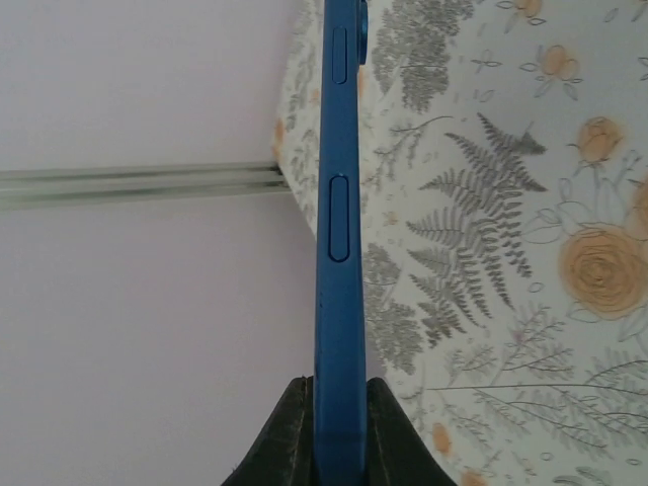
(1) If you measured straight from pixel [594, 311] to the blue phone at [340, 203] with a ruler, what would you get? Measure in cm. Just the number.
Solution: 16.7
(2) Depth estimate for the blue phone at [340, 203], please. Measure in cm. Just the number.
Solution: 8.6
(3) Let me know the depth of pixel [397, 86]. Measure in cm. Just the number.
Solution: 30.6
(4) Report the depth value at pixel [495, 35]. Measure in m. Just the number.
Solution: 0.227
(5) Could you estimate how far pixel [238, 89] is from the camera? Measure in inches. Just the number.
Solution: 19.3
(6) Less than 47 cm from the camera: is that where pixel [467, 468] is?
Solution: yep
